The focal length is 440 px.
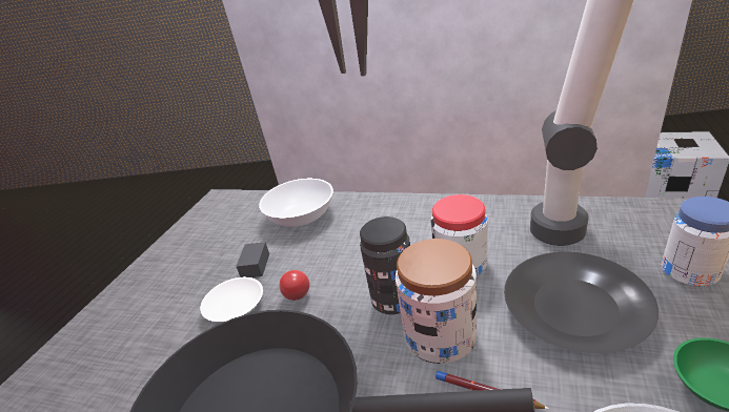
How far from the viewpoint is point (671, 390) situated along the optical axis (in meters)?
0.422

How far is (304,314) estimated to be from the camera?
1.754ft

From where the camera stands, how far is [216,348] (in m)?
0.539

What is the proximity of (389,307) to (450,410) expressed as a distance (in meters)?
0.186

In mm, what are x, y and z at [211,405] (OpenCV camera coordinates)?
(-172, 226, 494)

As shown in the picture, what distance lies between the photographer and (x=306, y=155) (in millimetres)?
1179

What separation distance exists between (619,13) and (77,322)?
82.4 cm

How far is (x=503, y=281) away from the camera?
1.936 ft

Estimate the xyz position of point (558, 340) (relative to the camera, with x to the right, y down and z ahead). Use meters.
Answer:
(0.218, 0.151, 0.477)

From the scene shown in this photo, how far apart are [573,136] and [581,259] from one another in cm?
16.6

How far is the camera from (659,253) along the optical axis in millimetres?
586

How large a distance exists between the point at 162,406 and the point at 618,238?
2.091 feet

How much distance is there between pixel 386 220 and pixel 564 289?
250 mm

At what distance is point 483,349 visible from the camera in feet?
1.645

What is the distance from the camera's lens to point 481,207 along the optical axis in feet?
1.880

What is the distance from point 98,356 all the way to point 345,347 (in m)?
0.357

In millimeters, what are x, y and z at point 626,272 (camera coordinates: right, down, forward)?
(334, 85, 540)

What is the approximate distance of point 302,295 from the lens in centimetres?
61.0
